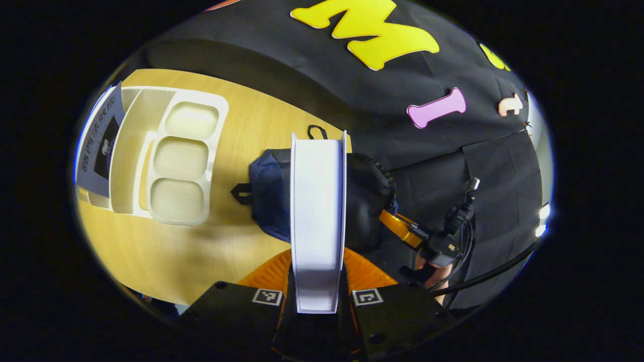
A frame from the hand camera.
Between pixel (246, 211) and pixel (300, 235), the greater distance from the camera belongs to pixel (246, 211).
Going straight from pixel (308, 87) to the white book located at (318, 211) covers 0.524 m.
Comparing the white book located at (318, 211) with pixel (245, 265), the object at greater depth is pixel (245, 265).
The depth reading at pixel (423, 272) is 0.223 m.
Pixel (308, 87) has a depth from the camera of 0.461 m.
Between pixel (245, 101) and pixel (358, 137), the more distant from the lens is pixel (358, 137).
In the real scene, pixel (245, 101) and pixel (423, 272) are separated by 0.695 m, point to point.
